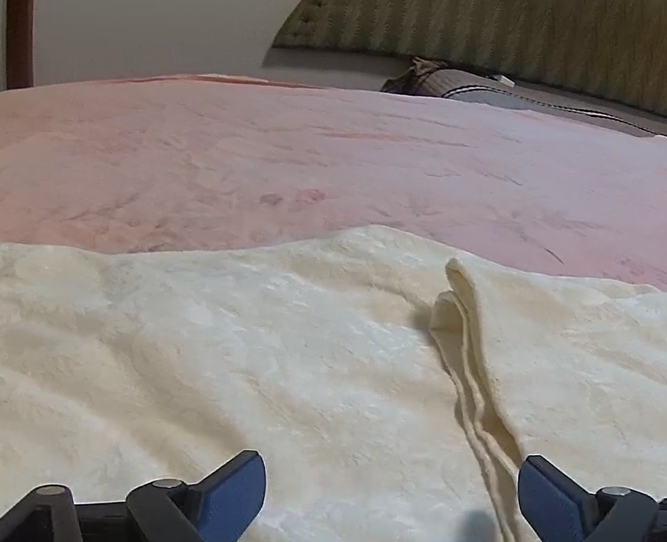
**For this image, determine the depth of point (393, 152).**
19.2 in

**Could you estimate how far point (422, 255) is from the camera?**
11.1 in

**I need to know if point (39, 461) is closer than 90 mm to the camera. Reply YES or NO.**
NO

